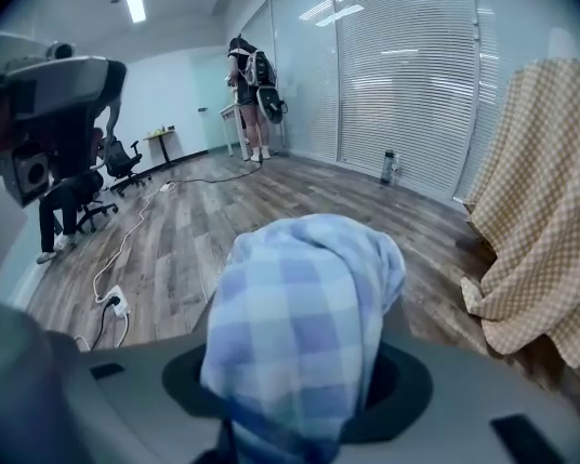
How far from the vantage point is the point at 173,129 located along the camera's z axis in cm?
266.3

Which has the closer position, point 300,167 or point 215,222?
point 215,222

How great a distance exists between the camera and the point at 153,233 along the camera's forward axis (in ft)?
2.730

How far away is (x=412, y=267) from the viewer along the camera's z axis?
48.6 centimetres

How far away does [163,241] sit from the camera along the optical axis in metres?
0.746

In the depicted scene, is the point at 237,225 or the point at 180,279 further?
the point at 237,225

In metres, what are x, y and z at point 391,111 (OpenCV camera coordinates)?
(0.728, -0.887, 0.938)

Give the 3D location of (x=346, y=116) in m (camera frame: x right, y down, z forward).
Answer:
(0.502, -1.044, 1.268)

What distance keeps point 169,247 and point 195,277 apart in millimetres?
315

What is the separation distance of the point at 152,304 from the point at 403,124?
1693 mm

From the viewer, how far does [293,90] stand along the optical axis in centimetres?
163.9

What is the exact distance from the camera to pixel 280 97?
1.880m

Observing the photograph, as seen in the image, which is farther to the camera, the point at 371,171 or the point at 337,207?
the point at 371,171

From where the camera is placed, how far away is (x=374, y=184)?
1137mm

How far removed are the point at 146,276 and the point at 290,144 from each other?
2227 mm

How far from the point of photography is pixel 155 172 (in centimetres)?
283.9

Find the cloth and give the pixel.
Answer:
(304, 314)

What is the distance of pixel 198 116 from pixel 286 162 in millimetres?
2834
